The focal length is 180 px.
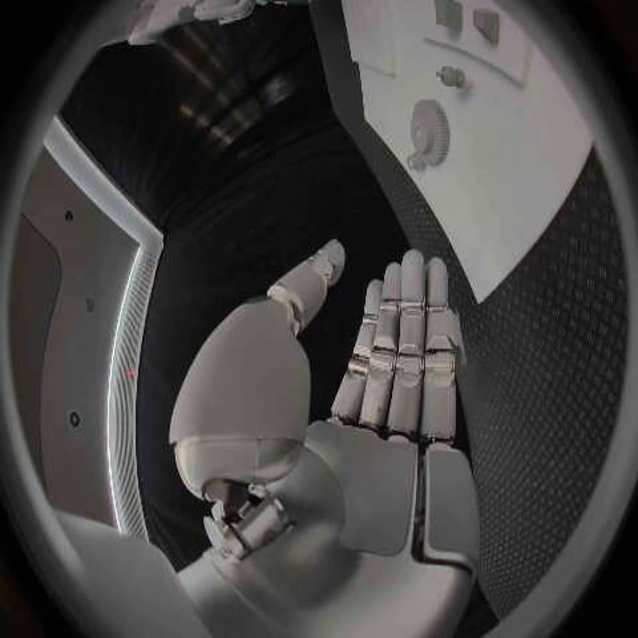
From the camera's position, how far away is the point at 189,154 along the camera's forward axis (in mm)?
923

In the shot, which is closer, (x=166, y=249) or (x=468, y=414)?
(x=468, y=414)

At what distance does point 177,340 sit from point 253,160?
138.2cm

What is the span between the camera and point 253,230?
1239mm

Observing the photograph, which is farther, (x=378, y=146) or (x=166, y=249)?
(x=166, y=249)

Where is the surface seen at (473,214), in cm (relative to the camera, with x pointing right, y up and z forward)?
(15.0, 8.3, 13.0)

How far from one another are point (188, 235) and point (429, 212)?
5.899 feet

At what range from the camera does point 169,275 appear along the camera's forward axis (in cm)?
130.2

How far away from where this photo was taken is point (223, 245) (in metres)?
1.264

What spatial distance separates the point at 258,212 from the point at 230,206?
0.284 metres

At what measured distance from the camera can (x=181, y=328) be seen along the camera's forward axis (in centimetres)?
125.7

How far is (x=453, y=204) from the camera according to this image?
0.502ft

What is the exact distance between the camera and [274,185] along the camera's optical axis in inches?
48.99

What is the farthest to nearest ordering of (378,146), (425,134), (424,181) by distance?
(378,146) → (424,181) → (425,134)

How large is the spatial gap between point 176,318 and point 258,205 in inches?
40.94

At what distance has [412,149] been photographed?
0.181 m

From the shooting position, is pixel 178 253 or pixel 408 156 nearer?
pixel 408 156

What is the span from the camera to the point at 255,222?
124.1cm

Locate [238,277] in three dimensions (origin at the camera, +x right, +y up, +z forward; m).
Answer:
(-0.596, 0.245, 1.211)

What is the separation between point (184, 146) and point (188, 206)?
44.3cm

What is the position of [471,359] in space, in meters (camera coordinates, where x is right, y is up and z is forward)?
(0.203, -0.044, 0.195)

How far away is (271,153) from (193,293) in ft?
3.773

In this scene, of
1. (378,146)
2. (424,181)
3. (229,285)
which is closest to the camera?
(424,181)
